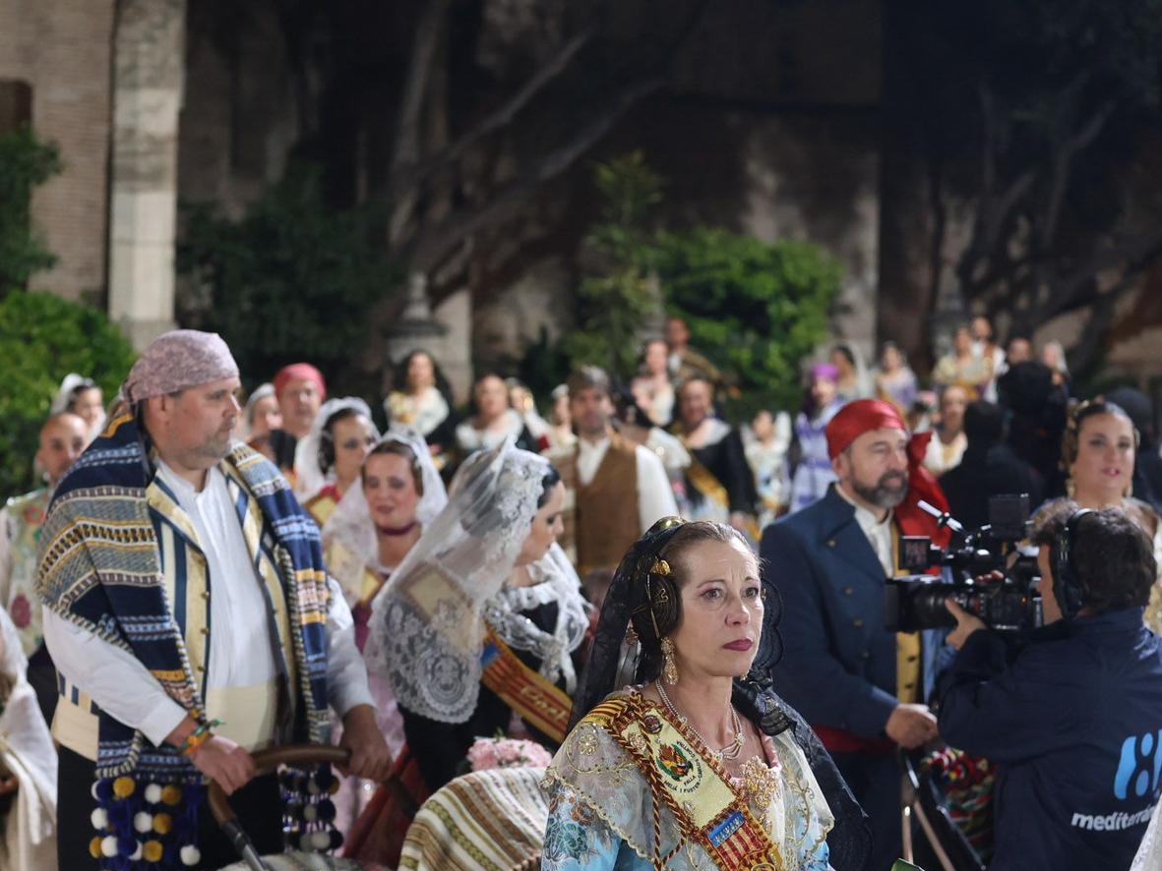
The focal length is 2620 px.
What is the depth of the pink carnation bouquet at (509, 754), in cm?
585.9
